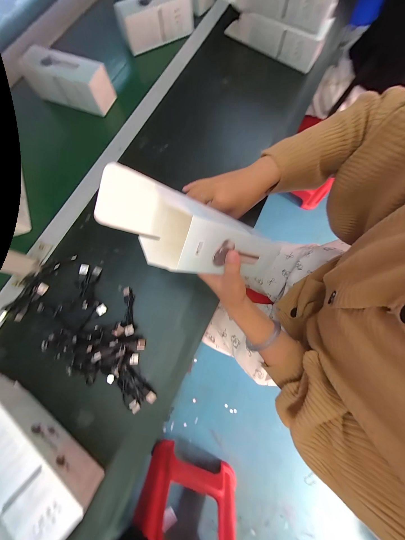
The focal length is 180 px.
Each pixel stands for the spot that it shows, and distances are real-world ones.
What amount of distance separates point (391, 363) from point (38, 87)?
0.761 meters

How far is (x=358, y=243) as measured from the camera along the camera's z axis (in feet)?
0.843

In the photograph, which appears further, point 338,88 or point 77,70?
point 338,88

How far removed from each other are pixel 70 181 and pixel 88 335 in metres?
0.505

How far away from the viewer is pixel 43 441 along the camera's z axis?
8.87 inches

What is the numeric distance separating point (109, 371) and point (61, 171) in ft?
1.902

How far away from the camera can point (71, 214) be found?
0.334 m

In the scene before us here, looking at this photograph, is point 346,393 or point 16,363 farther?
point 16,363

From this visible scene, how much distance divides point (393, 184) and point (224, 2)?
530mm

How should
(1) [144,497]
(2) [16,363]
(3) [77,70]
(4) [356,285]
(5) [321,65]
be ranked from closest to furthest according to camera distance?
(4) [356,285] → (2) [16,363] → (3) [77,70] → (5) [321,65] → (1) [144,497]

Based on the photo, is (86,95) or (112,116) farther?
(112,116)

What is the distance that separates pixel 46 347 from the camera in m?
0.280

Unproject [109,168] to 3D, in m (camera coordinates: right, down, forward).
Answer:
(-0.087, -0.095, 0.167)

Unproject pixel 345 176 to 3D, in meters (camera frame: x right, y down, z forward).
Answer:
(0.227, -0.149, 0.284)

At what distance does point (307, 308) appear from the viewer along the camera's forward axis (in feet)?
1.221

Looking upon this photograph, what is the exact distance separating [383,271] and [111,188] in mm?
312

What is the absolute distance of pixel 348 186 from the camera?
285 mm

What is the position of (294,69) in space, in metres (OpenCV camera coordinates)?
(0.220, -0.482, 0.432)

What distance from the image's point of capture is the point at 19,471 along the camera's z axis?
0.682 feet

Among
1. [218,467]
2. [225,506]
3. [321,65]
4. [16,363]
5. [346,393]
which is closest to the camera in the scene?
[346,393]

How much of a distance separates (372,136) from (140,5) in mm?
550

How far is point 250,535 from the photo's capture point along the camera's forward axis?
2.627ft

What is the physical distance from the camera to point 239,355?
396mm
